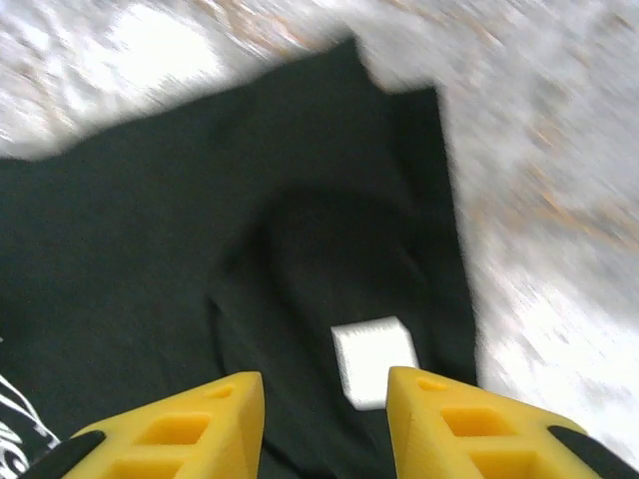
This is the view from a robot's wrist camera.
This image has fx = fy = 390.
How far is the small white label seen at (372, 359) from where the picture was taken? Measure in cm.
Answer:
about 15.2 cm
In this photo, does the spot at (317, 399) lie less than 30 cm from the point the shot was taken from? Return a boolean.
Answer:
true
Is the spot at (31, 158) or is the spot at (353, 255) the farther one from the camera?
Answer:
the spot at (31, 158)
From where this photo was taken, how far away is the spot at (138, 219)? Measure in cm.
Answer:
about 17.4 cm
Identify whichever of the spot at (361, 419) and the spot at (26, 394) lies farther from the camera.
Answer:
the spot at (26, 394)
How far does the spot at (434, 145) lie from the point of view of this shot? Measure in cm.
Answer:
about 15.8 cm
